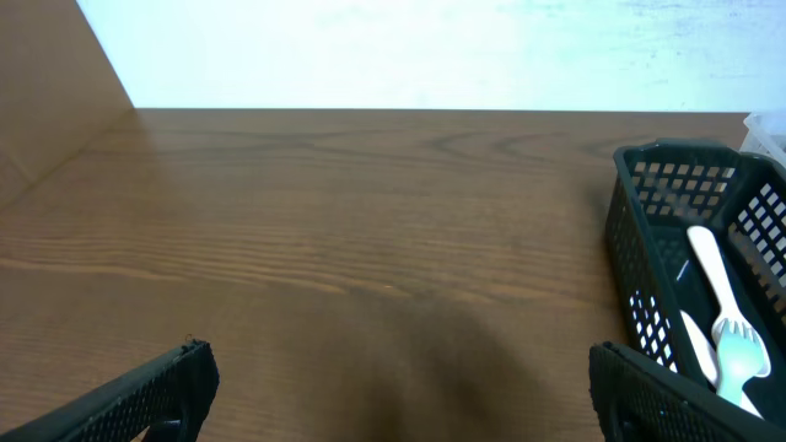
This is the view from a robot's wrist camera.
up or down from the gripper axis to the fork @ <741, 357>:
down
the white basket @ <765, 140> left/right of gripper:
right
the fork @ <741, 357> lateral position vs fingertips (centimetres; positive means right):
24
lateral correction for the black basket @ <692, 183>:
right
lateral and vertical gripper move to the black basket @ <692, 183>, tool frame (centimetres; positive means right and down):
[28, 6]
